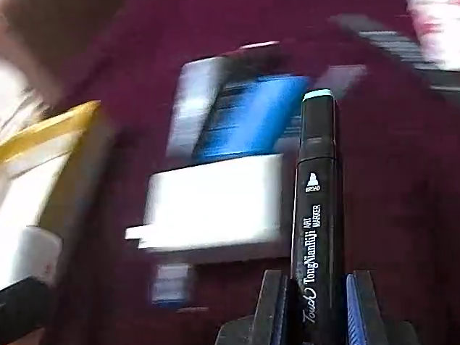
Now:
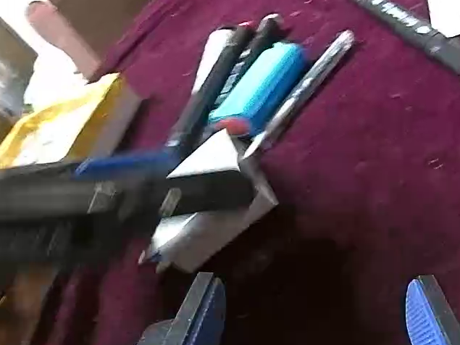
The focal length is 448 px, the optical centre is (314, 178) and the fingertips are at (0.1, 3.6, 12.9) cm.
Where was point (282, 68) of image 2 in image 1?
[278, 106]
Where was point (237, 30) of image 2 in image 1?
[215, 59]
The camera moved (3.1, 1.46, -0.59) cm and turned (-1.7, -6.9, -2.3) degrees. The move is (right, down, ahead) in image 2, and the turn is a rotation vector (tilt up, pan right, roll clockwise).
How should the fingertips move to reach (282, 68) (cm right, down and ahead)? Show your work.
In image 1: (278, 106)
Lens distortion: small
Without the rotation = (278, 106) rotated by (1.7, 6.9, 2.3) degrees = (335, 92)
Parallax in x = 335 - 282 = 53 px
Pixels from centre = 335 - 314 = 21 px
Depth = (focal length · move right - pixels from centre · move ahead) / parallax = (448 · 3.1 - 21 · (-0.59)) / 53 = (1388.8 - (-12.39)) / 53 = 1401.19 / 53 = 26.4 cm
Right of the camera = (x - centre x) · depth / focal length = (282 - 314) · 26.4 / 448 = -1.9 cm
Down from the camera = (y - centre y) · depth / focal length = (68 - 178) · 26.4 / 448 = -6.5 cm
Offset = (right, down, depth) - fingertips = (-1.9, -6.5, 26.4) - (0.1, 3.6, 12.9) = (-2.0, -10.1, 13.5) cm
Between the fingers? no
